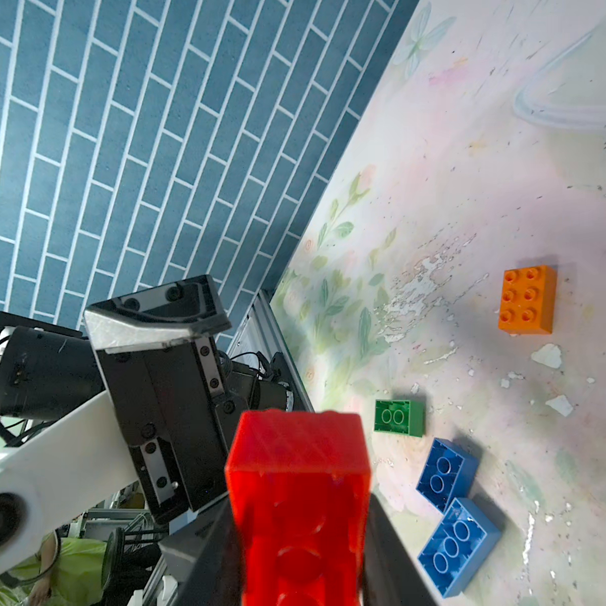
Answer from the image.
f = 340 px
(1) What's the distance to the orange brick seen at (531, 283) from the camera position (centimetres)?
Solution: The depth is 27.2 cm.
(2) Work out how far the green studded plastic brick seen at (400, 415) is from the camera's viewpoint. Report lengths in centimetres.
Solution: That's 35.0 cm.
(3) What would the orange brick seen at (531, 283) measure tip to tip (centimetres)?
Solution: Around 5.0 cm, longest side.
